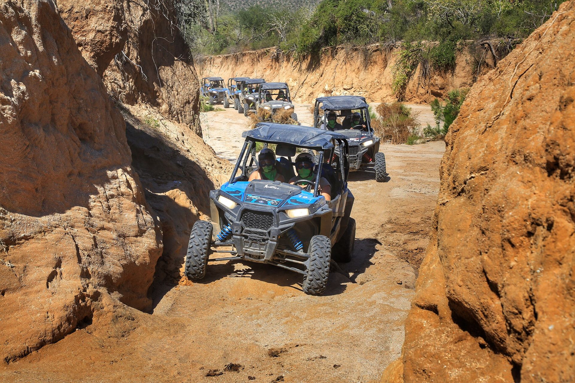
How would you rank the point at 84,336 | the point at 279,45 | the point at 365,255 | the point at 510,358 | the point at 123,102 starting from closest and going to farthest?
the point at 510,358 → the point at 84,336 → the point at 365,255 → the point at 123,102 → the point at 279,45

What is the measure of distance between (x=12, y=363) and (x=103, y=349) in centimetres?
73

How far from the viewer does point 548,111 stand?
224 cm

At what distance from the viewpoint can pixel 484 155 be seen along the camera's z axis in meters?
2.69

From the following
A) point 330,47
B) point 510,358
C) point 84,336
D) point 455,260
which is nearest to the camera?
point 510,358

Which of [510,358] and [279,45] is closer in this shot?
[510,358]

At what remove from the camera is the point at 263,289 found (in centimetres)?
636

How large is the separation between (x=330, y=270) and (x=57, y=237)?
158 inches

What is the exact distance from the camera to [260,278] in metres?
6.66

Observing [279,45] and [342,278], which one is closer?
[342,278]

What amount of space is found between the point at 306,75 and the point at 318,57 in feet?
5.40

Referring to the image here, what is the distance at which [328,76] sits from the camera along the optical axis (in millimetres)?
37750

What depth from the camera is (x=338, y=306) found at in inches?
229

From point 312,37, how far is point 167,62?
2887 centimetres

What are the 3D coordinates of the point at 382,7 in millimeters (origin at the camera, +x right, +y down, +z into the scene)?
(7159, -13855, 37312)

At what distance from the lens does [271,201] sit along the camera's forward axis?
6199mm

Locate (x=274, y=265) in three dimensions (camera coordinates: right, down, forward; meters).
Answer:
(-0.17, 0.99, 6.65)

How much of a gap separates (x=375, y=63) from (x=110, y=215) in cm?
3109

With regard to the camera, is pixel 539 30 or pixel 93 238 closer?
pixel 539 30

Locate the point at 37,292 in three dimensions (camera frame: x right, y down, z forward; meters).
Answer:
(-2.17, 0.88, 4.29)

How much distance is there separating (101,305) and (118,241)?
101 centimetres

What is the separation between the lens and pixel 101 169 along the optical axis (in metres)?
5.88

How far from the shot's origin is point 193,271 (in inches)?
245
